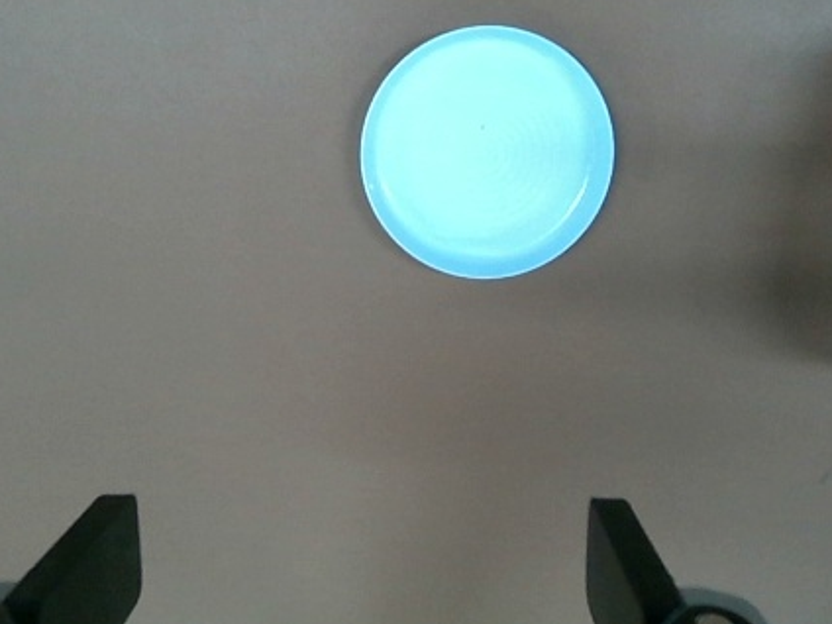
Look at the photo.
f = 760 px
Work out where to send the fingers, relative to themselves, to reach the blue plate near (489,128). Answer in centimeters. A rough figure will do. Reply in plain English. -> The fingertips need to go 7 centimetres right, 12 centimetres up and 41 centimetres forward.
